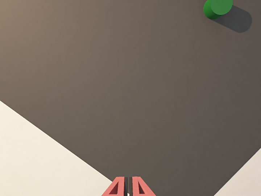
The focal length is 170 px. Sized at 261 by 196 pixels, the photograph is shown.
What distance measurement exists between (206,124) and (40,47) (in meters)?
0.219

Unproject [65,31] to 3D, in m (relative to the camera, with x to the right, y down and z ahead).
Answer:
(-0.073, -0.076, 0.198)

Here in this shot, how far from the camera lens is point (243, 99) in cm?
21.3

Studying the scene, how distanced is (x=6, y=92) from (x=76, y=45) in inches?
4.00

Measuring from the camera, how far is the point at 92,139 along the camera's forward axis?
8.64 inches

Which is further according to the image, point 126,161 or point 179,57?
point 126,161

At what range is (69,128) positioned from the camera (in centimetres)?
21.7

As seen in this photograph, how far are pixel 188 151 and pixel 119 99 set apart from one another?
0.110 meters

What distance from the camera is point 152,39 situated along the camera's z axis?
7.89 inches

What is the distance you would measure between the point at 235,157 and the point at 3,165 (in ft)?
0.980

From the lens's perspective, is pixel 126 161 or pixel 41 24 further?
pixel 126 161

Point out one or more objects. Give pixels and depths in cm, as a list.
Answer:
- cap (217, 8): 17.9 cm

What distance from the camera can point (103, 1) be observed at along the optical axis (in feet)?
0.634

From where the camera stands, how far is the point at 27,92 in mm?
209

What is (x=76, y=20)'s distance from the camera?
196mm

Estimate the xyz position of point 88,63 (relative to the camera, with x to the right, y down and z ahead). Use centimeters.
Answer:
(-4.9, -4.0, 20.4)

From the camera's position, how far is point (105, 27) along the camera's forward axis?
19.8 centimetres
